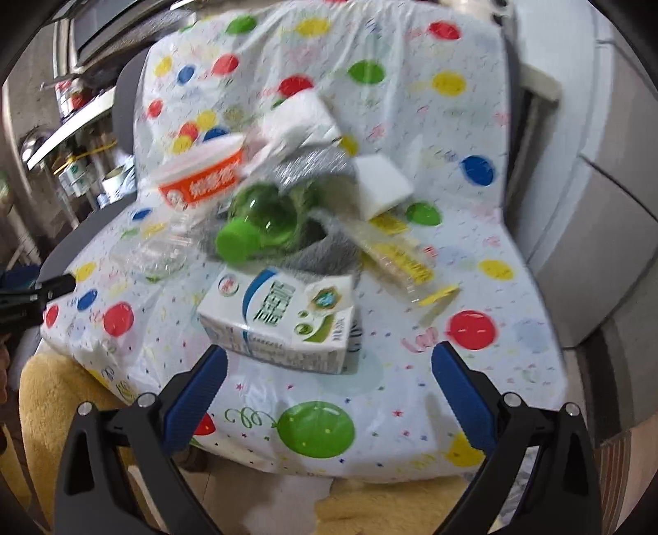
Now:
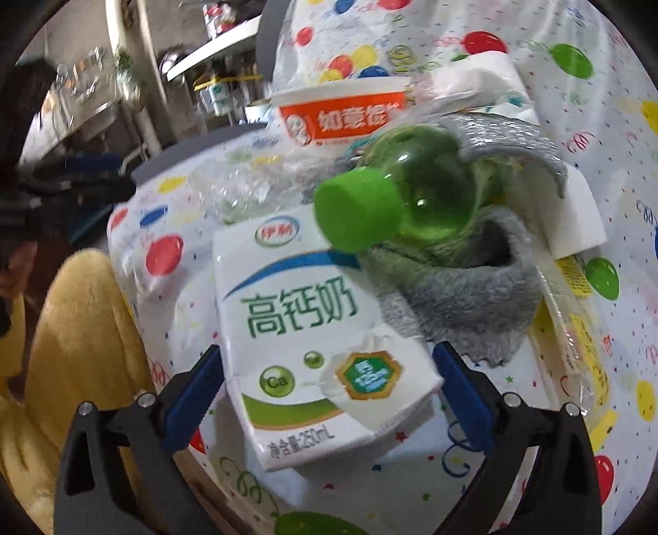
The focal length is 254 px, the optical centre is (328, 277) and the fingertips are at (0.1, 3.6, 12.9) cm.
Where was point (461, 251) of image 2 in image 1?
[299, 241]
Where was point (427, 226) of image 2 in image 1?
[275, 236]
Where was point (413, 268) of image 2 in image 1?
[277, 260]
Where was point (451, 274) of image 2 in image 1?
[297, 254]
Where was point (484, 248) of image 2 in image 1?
[313, 233]
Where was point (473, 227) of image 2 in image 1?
[301, 225]
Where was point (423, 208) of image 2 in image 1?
[270, 227]
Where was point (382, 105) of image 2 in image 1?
[229, 165]
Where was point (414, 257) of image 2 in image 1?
[274, 255]
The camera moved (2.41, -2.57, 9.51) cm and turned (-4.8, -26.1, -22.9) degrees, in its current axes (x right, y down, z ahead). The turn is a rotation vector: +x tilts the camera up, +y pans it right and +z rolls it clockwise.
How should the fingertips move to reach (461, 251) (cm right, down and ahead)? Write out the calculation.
Same point in image 1: (299, 241)
Lens distortion: too large to triangulate
Depth by eye ≈ 12.0 cm
Right of the camera ≈ 6.9 cm
Down from the camera ≈ -1.4 cm
From the fingertips = (right, down, depth) − fingertips = (6.9, -1.4, 12.0) − (0.1, 3.6, 12.9) = (6.8, -5.0, -0.9) cm
If I closed now, would that point be between the fingertips? no
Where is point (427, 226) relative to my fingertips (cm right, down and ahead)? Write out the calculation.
Same point in image 1: (275, 236)
Lens distortion: too large to triangulate
Depth by eye ≈ 13.2 cm
Right of the camera ≈ 5.5 cm
Down from the camera ≈ -2.9 cm
From the fingertips = (right, down, depth) − fingertips = (5.5, -2.9, 13.2) − (0.1, 3.6, 12.9) = (5.4, -6.5, 0.3) cm
If I closed now, would that point be between the fingertips? no
